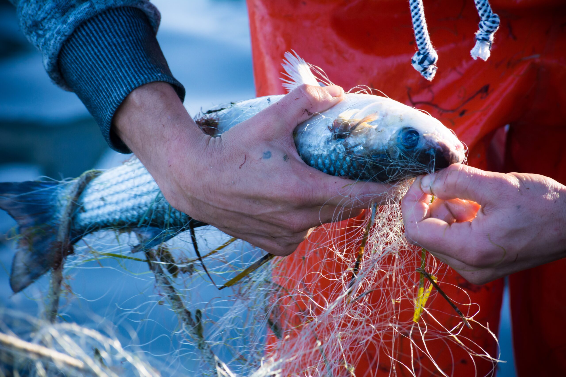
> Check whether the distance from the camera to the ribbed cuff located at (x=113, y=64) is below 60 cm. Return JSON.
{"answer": true}
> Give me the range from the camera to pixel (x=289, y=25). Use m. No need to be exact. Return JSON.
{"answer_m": 0.39}
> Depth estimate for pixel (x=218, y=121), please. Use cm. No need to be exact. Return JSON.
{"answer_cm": 34}
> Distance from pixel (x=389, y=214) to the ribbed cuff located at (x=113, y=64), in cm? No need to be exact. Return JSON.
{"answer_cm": 20}
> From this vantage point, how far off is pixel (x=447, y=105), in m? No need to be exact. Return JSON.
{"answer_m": 0.35}
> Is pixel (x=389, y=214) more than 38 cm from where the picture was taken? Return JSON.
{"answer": false}
